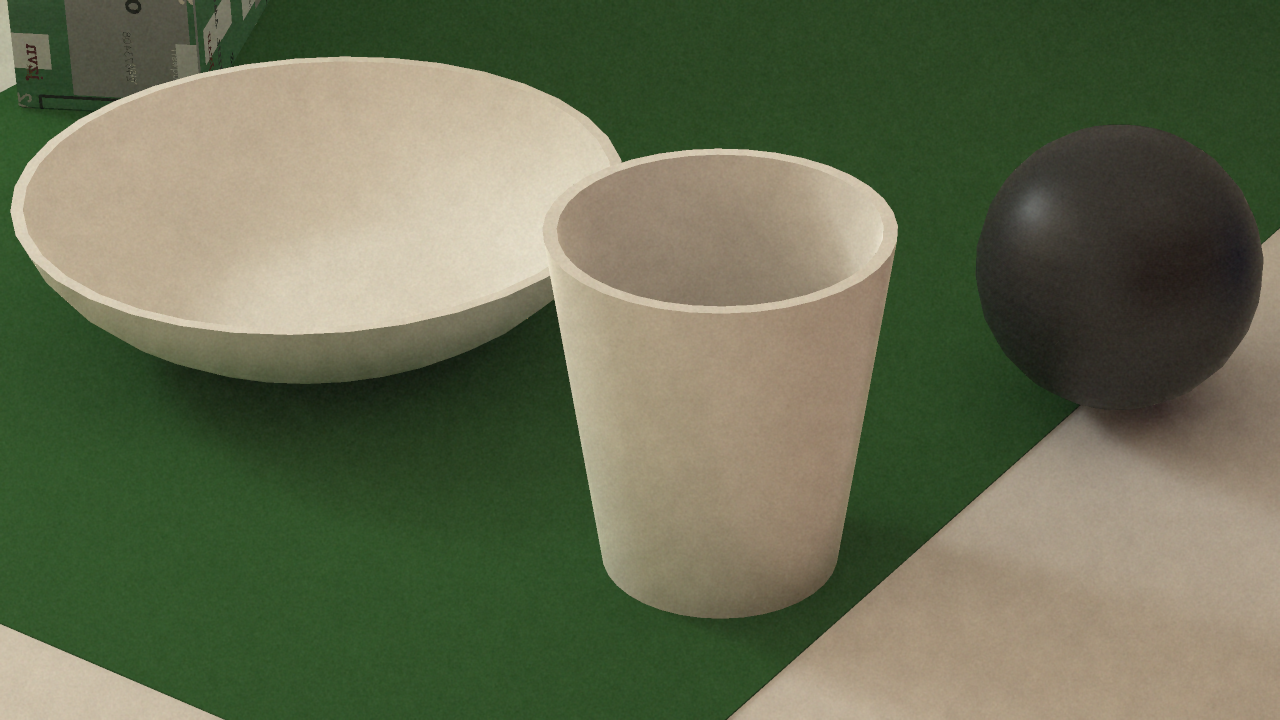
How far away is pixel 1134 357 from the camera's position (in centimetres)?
78.3

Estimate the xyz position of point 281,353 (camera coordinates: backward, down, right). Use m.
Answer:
(-0.789, -0.001, -0.082)

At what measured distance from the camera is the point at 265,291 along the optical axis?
34.04 inches

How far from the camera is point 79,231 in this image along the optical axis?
33.97 inches

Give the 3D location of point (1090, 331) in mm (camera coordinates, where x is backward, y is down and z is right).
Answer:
(-781, -6, 102)

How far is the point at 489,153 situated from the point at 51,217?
0.116m

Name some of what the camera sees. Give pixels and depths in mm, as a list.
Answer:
- ball (1119,267): 776 mm

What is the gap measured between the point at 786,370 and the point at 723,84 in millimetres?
283

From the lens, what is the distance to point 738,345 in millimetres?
698

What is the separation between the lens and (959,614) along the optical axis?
744 mm

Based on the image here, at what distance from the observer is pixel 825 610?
0.745 meters

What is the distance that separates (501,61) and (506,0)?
43 mm

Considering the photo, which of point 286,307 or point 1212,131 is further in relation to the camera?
point 1212,131

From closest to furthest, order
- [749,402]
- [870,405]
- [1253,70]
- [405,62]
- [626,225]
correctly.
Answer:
[749,402]
[626,225]
[870,405]
[405,62]
[1253,70]

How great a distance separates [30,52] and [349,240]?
0.425 feet

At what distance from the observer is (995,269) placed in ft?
2.609

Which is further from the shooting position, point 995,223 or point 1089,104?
point 1089,104

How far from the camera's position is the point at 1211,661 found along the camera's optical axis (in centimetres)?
72.8
